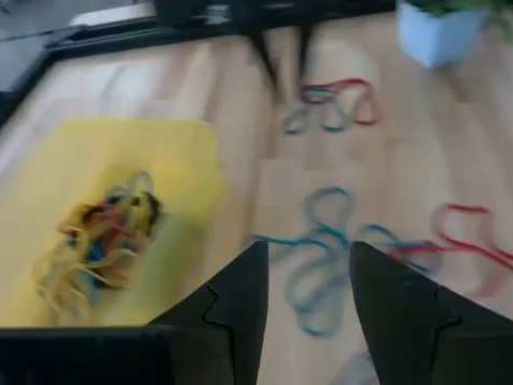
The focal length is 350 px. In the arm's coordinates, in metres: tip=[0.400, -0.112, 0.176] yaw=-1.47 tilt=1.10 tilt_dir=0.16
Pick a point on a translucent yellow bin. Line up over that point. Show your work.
Translucent yellow bin: pixel (96, 150)
Going straight down, the gripper lands: below the picture
Offset right in the picture ≈ -0.237 m
Offset up in the picture ≈ 0.245 m
Picture right, in the arm's axes = (cos(yaw), sin(yaw)) = (cos(-1.47), sin(-1.47)) = (0.101, -0.995)
Picture up, in the arm's axes = (-sin(yaw), cos(yaw)) = (0.995, 0.101)
Move = offset right × picture right + offset up × picture up = -0.237 × (0.101, -0.995) + 0.245 × (0.995, 0.101) = (0.220, 0.261) m
New position = tip + move = (0.400, -0.112) + (0.220, 0.261) = (0.620, 0.149) m
Distance to move = √(0.220² + 0.261²) = 0.341 m
Lined up to begin with (within 0.02 m)? 0.341 ≥ 0.02, so no
